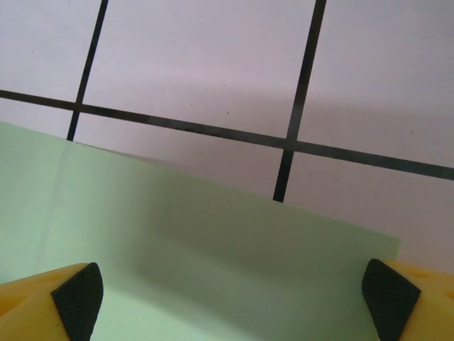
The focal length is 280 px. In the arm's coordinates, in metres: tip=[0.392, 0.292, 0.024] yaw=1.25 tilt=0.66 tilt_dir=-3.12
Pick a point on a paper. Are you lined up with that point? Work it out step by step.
Paper: at (202, 259)
Where the gripper would land, going straight down: (240, 270)
Offset right in the picture ≈ -0.015 m
Offset up in the picture ≈ 0.003 m
Picture right, in the arm's axes = (cos(yaw), sin(yaw)) = (cos(1.25), sin(1.25)) = (0.315, 0.949)
Picture up, in the arm's axes = (-sin(yaw), cos(yaw)) = (-0.949, 0.315)
Move = offset right × picture right + offset up × picture up = -0.015 × (0.315, 0.949) + 0.003 × (-0.949, 0.315) = (-0.008, -0.013) m
Goal = tip + move = (0.392, 0.292) + (-0.008, -0.013) = (0.384, 0.279) m
Length of the move = √((-0.008)² + (-0.013)²) = 0.015 m
Lined up (within 0.02 m)? 0.015 < 0.02, so yes
